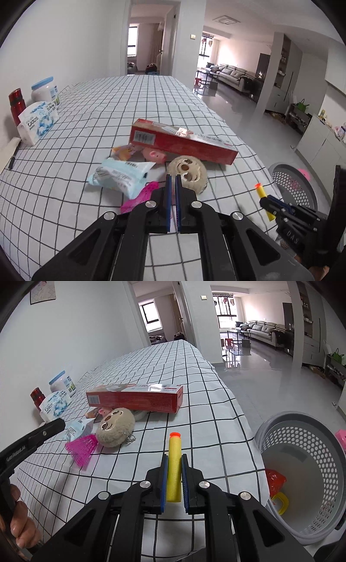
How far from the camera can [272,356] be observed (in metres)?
2.274

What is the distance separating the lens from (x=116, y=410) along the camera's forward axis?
222 millimetres

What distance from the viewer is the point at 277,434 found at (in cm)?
23.2

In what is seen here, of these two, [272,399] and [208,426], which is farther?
[272,399]

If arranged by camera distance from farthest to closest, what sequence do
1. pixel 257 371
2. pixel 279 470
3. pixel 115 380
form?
pixel 257 371
pixel 115 380
pixel 279 470

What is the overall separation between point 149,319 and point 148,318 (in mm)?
65

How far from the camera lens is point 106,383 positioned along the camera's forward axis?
0.485 metres

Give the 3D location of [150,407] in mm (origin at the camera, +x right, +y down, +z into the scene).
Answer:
(-40, -37, 221)

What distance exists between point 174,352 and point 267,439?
22.33 inches

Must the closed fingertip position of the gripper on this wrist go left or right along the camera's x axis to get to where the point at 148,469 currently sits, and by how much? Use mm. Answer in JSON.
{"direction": "left", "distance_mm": 35}

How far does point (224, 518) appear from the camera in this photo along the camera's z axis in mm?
50

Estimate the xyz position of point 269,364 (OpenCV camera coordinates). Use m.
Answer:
(1.952, -1.303, 1.943)

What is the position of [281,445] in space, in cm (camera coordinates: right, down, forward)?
(27.5, 4.3, 25.3)

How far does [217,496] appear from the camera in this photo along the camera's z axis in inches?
2.57

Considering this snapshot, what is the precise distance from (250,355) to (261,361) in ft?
1.440

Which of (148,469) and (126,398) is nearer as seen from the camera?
(148,469)

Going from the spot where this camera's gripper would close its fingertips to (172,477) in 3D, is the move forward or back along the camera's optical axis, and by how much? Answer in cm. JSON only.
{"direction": "back", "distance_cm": 2.3}

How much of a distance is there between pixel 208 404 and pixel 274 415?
138 millimetres

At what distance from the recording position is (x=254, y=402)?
1297 millimetres

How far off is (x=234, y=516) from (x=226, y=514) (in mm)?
16

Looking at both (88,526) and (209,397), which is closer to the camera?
(88,526)

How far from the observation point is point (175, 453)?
0.402 ft

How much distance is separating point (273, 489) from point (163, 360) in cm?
60.8

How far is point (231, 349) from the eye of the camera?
9.356 feet

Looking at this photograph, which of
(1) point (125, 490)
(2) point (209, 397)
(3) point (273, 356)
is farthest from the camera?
(3) point (273, 356)

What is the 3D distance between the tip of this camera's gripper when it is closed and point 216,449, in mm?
67

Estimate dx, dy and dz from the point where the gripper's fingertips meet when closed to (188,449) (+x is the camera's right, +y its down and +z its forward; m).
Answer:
(0.020, -0.008, 0.047)
